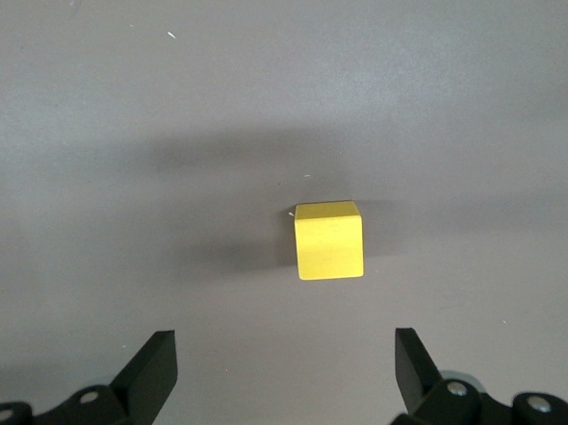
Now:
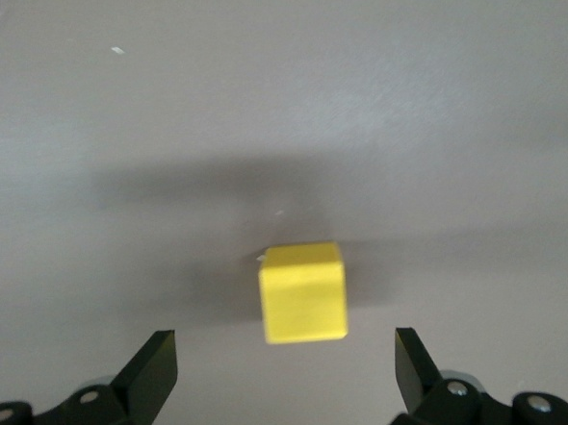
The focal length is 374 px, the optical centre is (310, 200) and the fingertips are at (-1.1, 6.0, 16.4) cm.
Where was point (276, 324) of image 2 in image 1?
[306, 265]
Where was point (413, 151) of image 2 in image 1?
[422, 124]
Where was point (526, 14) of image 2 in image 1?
[523, 6]
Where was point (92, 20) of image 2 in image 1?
[150, 9]
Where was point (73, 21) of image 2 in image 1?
[134, 9]
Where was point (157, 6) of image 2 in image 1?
out of view
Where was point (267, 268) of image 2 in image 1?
[300, 220]
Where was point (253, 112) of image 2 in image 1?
[286, 90]
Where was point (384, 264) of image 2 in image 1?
[396, 221]
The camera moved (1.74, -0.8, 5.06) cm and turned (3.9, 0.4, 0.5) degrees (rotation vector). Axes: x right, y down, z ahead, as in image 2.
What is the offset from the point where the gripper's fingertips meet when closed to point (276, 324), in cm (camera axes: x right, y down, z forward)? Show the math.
Match in image 1: (306, 265)
Lens distortion: small
With the camera's turn undone = (306, 265) rotated by (-3.9, -0.4, -0.5) degrees = (304, 292)
Shift in y = 292 - 324 = -32 px
Pixels from centre = 292 - 200 = 92 px
Depth = (focal length * move down - pixels from centre * move ahead) / shift = (374 * (-0.8) - 92 * 5.06) / (-32) = (-299.2 - 465.52) / (-32) = -764.72 / (-32) = 23.9 cm
Right of the camera = (x - centre x) * depth / focal length = (276 - 310) * 23.9 / 374 = -2.2 cm
Down from the camera = (y - centre y) * depth / focal length = (324 - 200) * 23.9 / 374 = 7.9 cm
From the fingertips = (right, down, depth) - fingertips = (-2.2, 7.9, 23.9) - (-1.1, 6.0, 16.4) = (-1.1, 1.9, 7.5) cm
Between the fingers? no
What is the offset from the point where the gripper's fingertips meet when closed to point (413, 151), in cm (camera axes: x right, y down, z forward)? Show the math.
Match in image 1: (422, 124)
Lens distortion: small
With the camera's turn undone = (422, 124) rotated by (-3.9, -0.4, -0.5) degrees = (417, 149)
Shift in x = 417 - 413 = 4 px, too small to triangulate
Depth ≈ 26.7 cm
Right of the camera = (x - centre x) * depth / focal length = (413 - 310) * 26.7 / 374 = 7.4 cm
Down from the camera = (y - centre y) * depth / focal length = (151 - 200) * 26.7 / 374 = -3.5 cm
From the fingertips = (right, down, depth) - fingertips = (7.4, -3.5, 26.7) - (-1.1, 6.0, 16.4) = (8.5, -9.5, 10.3) cm
Between the fingers? no
